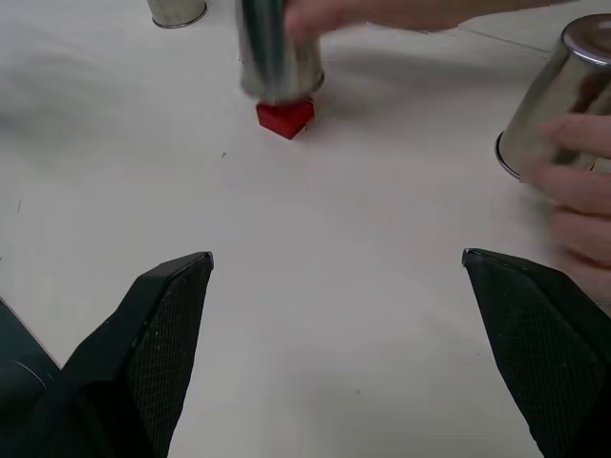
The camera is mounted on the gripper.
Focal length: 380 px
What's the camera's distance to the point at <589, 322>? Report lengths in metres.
0.064 metres.
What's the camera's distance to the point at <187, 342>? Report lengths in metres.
0.082 metres.
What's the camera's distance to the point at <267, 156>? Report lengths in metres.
0.277 metres.
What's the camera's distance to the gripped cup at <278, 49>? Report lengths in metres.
0.235 metres.
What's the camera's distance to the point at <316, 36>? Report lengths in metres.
0.232 metres.
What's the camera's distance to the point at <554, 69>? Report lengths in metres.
0.204 metres.
